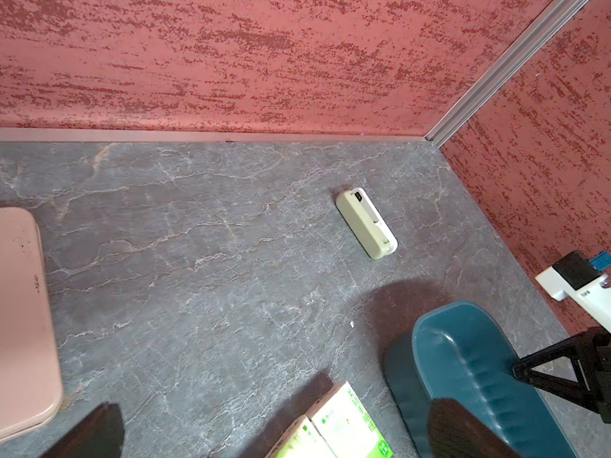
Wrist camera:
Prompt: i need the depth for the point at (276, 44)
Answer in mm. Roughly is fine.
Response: around 415 mm

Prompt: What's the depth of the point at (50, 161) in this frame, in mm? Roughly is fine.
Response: around 314 mm

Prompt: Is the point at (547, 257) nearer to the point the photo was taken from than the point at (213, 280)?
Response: no

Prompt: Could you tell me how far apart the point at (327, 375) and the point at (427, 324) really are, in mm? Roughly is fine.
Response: around 152 mm

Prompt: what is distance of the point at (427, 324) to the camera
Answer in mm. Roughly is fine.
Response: around 419 mm

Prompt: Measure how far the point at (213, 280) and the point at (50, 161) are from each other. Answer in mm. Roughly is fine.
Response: around 204 mm

